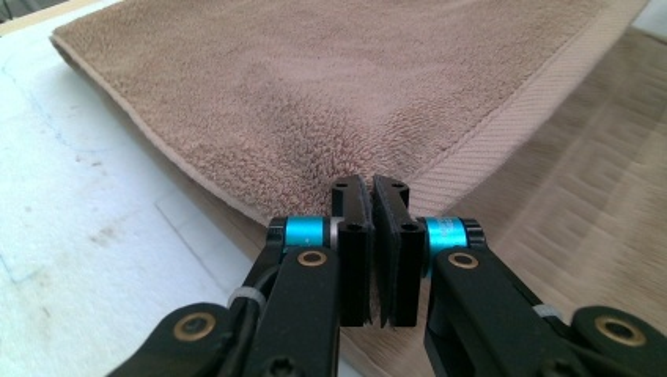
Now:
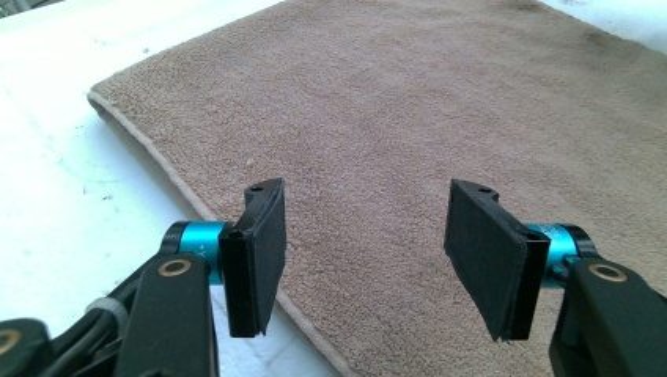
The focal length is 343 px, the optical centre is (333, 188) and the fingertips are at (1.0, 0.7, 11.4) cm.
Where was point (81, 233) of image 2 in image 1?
[73, 193]
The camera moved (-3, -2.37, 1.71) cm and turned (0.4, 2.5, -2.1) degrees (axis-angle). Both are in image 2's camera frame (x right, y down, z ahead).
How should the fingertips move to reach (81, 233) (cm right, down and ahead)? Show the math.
Same point in image 1: (73, 193)
Lens distortion: small
Without the rotation = (73, 193) rotated by (-0.4, -2.5, 2.1) degrees = (49, 185)
Parallax in y = 185 − 233 = -48 px
Pixels from centre = 185 − 188 = -3 px
Depth = (focal length × move down − pixels from centre × move ahead) / parallax = (343 × (-2.37) − (-3) × 1.71) / (-48) = (-812.91 − (-5.13)) / (-48) = -807.78 / (-48) = 16.8 cm
Right of the camera ≈ -12.5 cm
Down from the camera ≈ 2.2 cm
From the fingertips = (right, down, depth) − fingertips = (-12.5, 2.2, 16.8) − (1.0, 0.7, 11.4) = (-13.5, 1.5, 5.4) cm
Would the fingertips close on that exact spot? no
